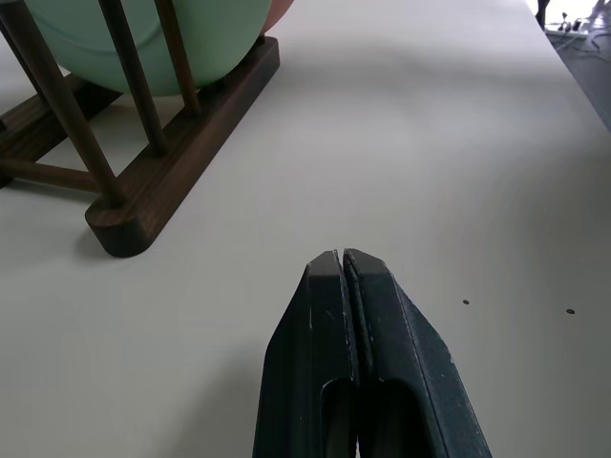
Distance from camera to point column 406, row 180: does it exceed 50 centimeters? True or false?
False.
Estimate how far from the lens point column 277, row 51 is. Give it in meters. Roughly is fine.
0.30
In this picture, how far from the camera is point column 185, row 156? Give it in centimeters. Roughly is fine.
20
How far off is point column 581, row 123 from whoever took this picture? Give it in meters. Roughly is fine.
0.24
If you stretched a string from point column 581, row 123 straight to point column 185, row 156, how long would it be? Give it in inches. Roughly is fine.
10
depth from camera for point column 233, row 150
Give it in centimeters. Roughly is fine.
23
